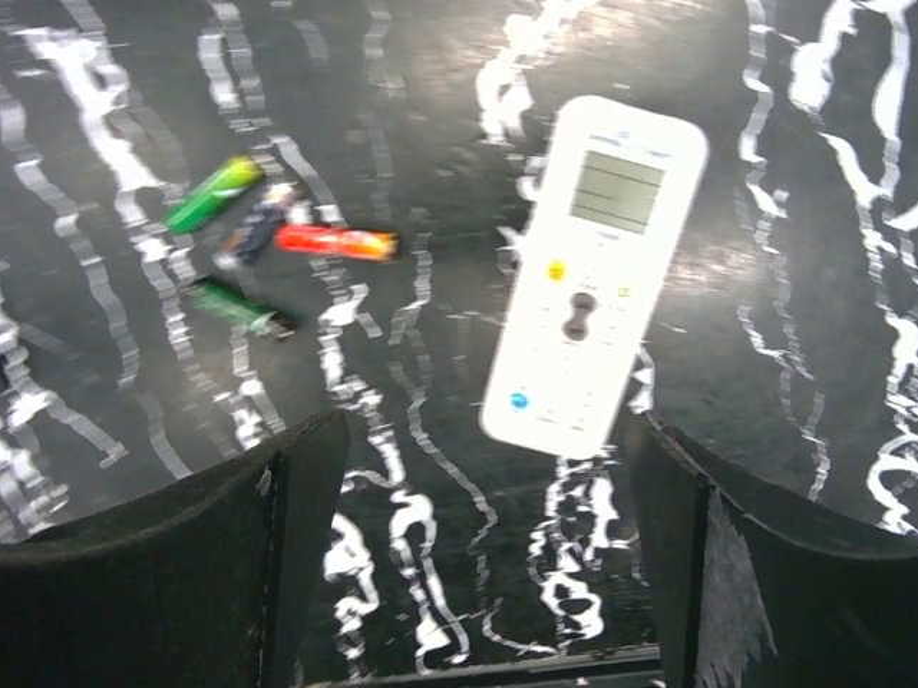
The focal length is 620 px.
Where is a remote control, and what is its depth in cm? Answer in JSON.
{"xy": [627, 154], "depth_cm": 20.6}
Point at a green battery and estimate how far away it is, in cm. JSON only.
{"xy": [238, 175], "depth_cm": 23.1}
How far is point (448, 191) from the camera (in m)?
0.236
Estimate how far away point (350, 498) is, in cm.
29.1
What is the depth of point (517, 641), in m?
0.316
